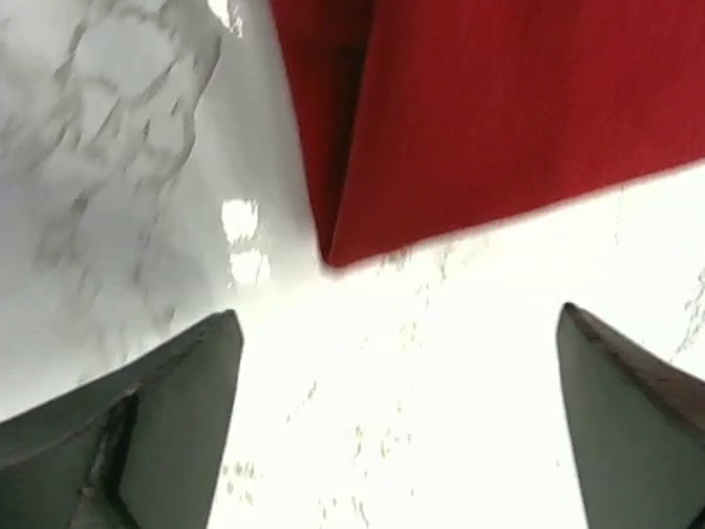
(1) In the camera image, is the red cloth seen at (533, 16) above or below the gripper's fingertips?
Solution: The red cloth seen at (533, 16) appears above the gripper's fingertips in the camera image.
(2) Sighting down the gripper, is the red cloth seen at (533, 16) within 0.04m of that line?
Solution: No
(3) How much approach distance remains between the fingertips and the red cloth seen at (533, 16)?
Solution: Something like 0.037m.
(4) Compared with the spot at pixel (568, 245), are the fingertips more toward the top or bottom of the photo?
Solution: The fingertips are closer to the bottom edge than the spot at pixel (568, 245).
